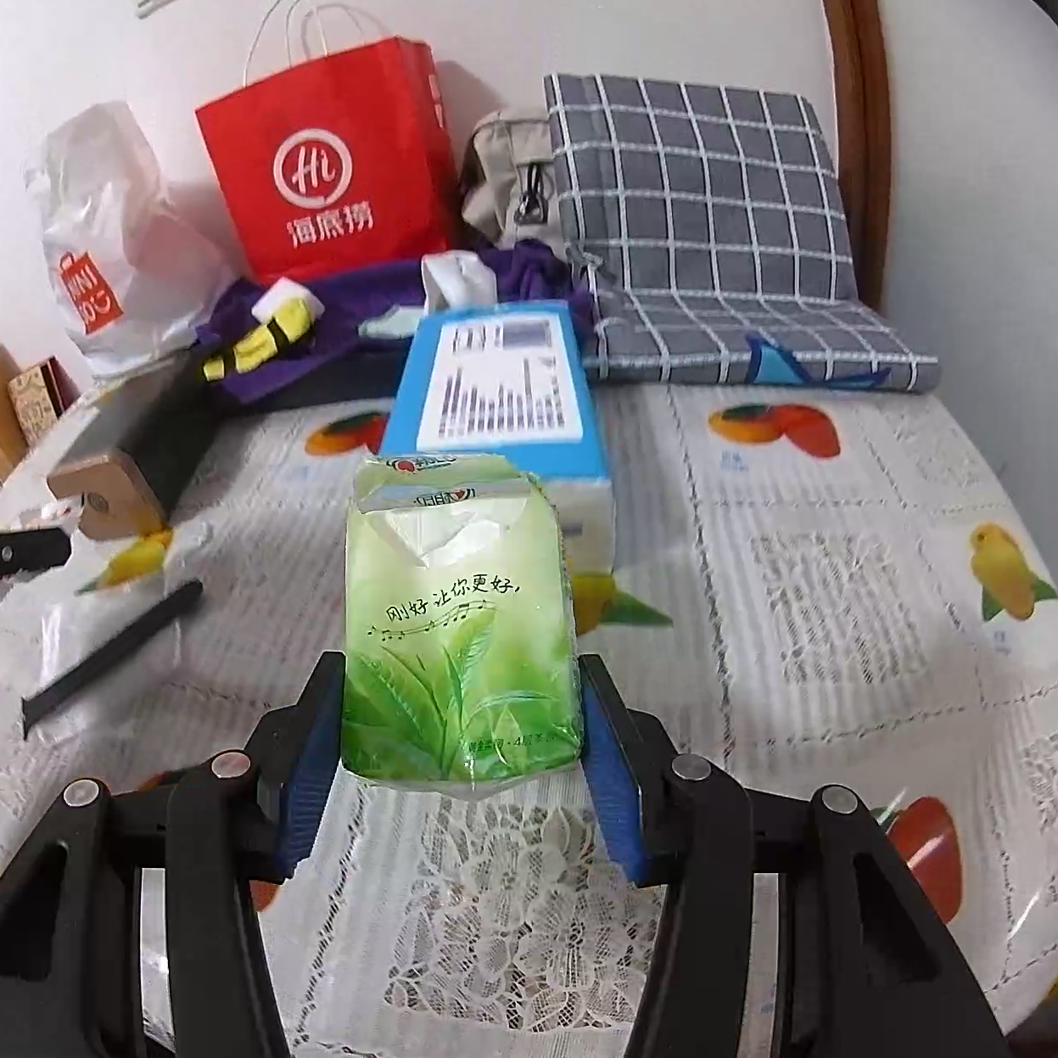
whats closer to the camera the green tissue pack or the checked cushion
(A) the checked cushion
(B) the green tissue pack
B

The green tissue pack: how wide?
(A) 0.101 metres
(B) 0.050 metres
B

